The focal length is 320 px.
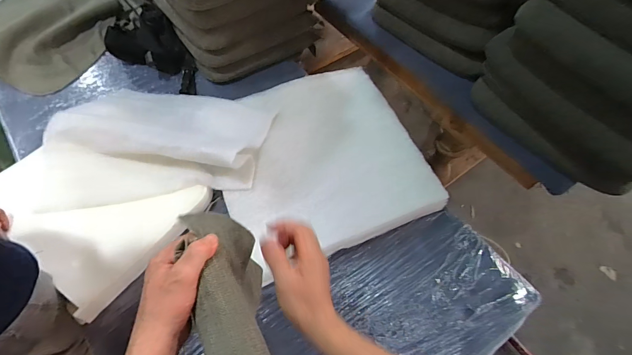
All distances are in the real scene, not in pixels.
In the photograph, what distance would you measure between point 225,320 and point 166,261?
0.343ft

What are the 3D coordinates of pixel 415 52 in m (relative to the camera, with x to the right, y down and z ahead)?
(0.330, -0.415, 1.070)

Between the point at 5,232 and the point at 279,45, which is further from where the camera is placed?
the point at 279,45

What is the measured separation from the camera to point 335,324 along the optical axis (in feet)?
1.289

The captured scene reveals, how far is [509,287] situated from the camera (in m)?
0.769

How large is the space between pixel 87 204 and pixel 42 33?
716mm

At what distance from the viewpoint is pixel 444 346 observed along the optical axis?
718 mm

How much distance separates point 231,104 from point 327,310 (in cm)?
74.6

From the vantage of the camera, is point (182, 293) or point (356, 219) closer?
point (182, 293)

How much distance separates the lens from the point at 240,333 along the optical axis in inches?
13.13

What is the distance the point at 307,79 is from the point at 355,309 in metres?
0.676

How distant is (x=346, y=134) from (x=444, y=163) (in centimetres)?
50.4

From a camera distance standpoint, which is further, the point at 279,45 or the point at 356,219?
the point at 279,45

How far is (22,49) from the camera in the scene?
1.072 meters

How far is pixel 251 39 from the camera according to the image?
1.054m

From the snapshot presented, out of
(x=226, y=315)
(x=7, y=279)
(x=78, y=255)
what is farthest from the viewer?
(x=78, y=255)

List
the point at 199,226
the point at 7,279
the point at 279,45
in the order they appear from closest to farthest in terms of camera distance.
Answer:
the point at 199,226
the point at 7,279
the point at 279,45

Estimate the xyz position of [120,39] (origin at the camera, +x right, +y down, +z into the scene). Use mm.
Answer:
(-660, -466, 1088)

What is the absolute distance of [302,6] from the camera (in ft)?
3.543

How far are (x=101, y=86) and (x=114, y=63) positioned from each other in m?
0.106

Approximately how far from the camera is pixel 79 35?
3.732 feet

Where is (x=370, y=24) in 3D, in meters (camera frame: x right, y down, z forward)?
(0.193, -0.538, 1.131)

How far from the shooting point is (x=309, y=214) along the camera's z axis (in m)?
0.820
